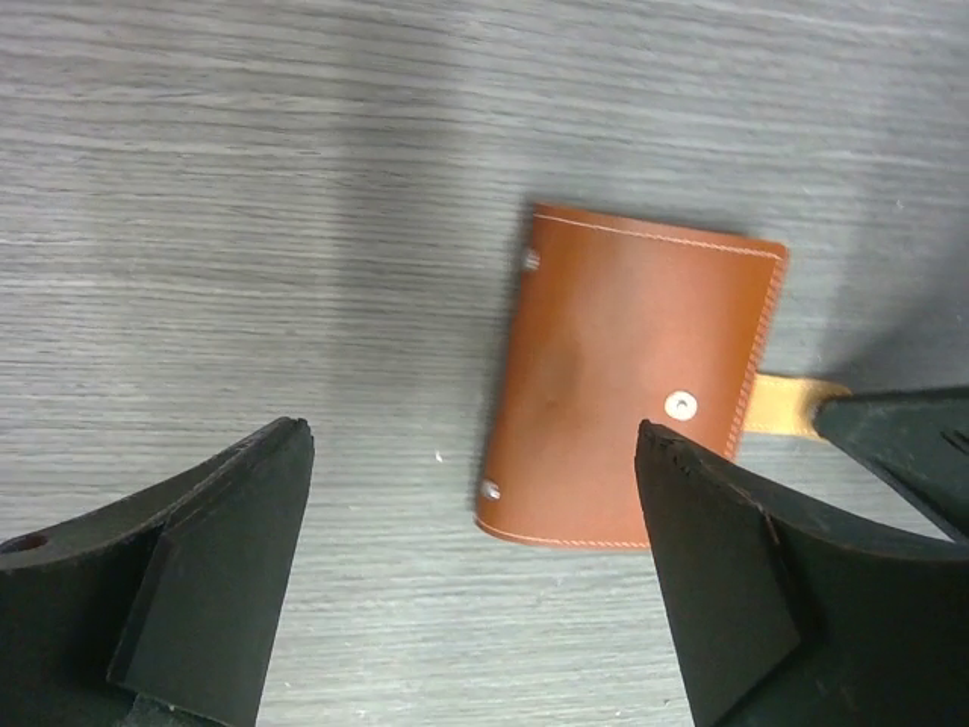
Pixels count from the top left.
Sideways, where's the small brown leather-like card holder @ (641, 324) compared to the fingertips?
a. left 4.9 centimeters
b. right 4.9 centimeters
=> b.
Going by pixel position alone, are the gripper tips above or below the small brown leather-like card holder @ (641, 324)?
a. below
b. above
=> a.
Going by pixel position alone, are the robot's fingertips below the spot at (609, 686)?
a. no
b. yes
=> a.
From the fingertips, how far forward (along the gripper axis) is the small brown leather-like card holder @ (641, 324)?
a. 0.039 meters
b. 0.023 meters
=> a.
